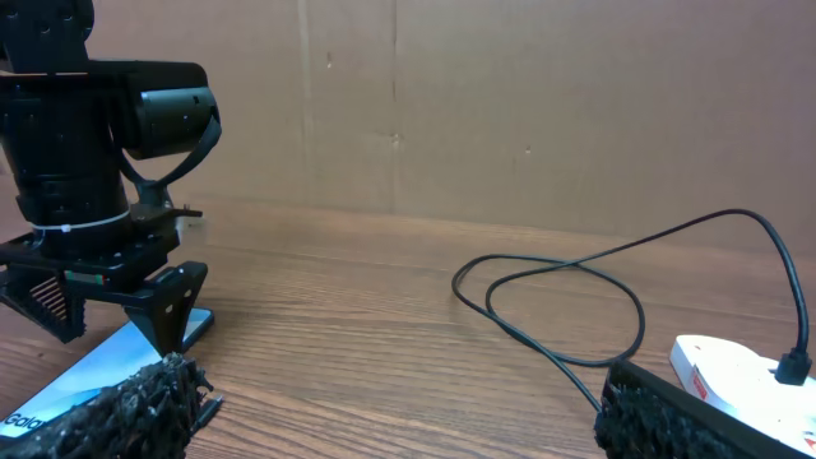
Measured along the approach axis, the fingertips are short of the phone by 0.206 m.
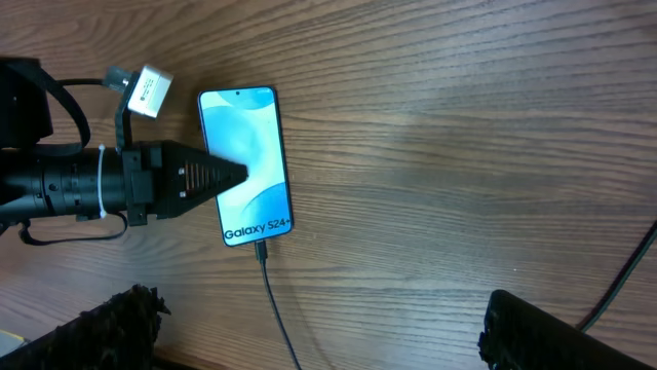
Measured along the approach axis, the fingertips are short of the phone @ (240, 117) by 0.258 m.
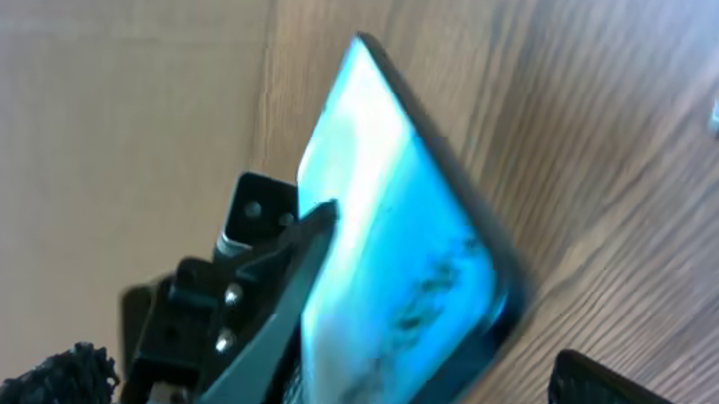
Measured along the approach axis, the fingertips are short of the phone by 0.008 m.
